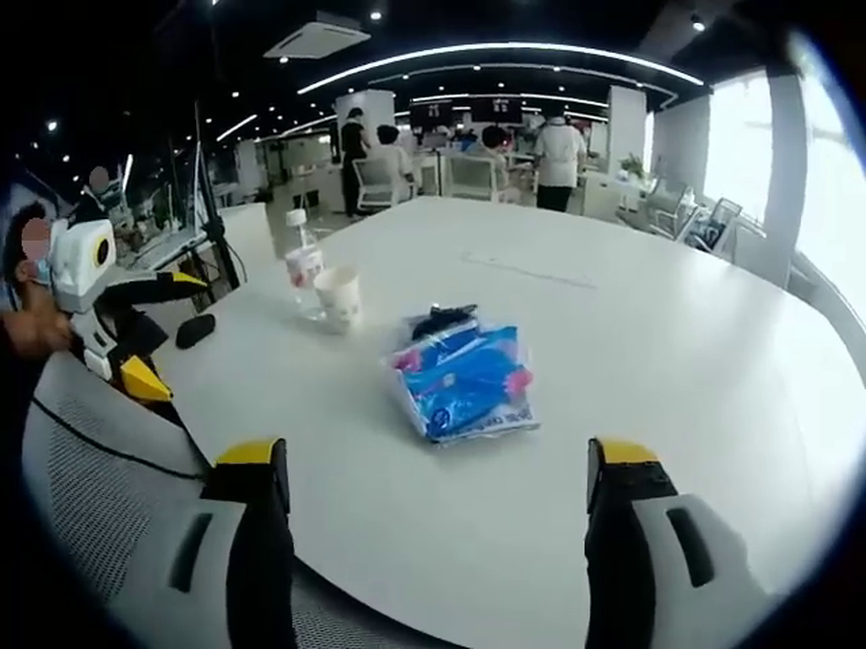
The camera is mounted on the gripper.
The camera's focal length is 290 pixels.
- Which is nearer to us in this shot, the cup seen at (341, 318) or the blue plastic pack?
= blue plastic pack
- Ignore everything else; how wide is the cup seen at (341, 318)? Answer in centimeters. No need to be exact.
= 5
